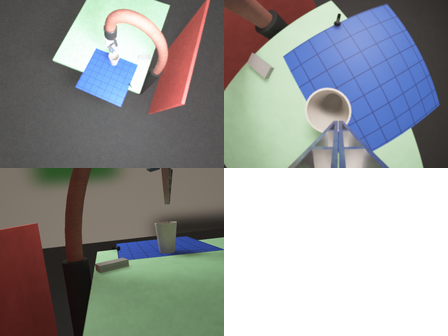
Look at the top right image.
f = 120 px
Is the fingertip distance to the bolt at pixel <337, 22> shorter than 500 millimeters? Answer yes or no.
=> yes
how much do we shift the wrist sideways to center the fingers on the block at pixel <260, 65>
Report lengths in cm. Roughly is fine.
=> left 22 centimeters
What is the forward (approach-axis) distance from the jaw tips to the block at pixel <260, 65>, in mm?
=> 165 millimeters
